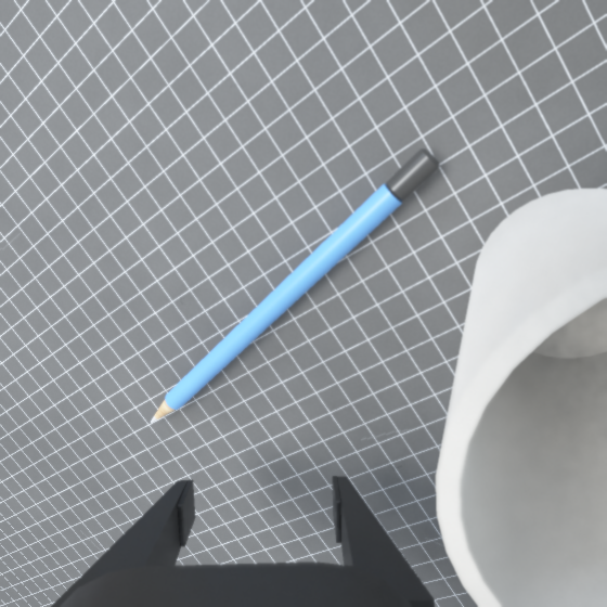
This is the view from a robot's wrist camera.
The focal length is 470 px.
Q: Check whether the pen at (305, 275) lies at a greater depth than the spot at (177, 387). (Y/N)
A: N
Q: Need depth of the spot at (31, 447) from the camera.
A: 223 millimeters
Q: The spot at (118, 114) is how far from the camera?
A: 154 millimeters
Q: Report the depth difference of the spot at (104, 532) with respect to the spot at (185, 225).
A: 69 millimeters
